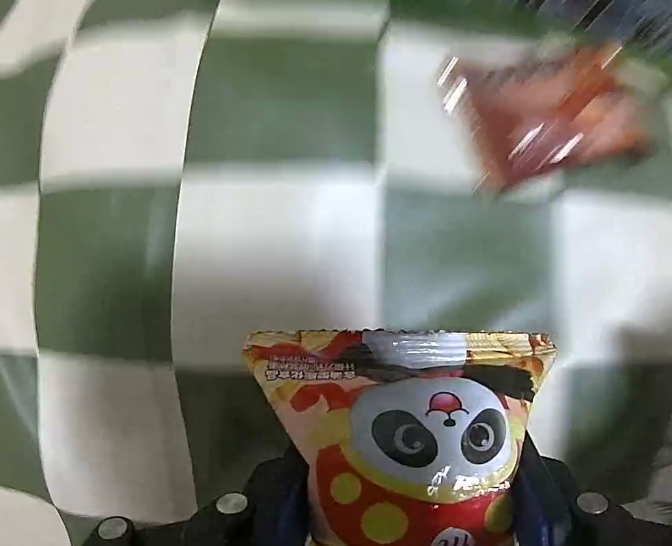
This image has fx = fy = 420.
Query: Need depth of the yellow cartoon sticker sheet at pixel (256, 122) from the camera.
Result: I can't tell, because I don't see any yellow cartoon sticker sheet.
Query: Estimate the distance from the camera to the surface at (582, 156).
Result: Maybe 0.150 metres.
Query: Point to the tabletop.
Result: (283, 260)
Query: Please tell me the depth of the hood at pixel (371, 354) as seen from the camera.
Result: I can't tell, because I don't see any hood.
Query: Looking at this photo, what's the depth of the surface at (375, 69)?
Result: Its depth is about 0.155 metres.
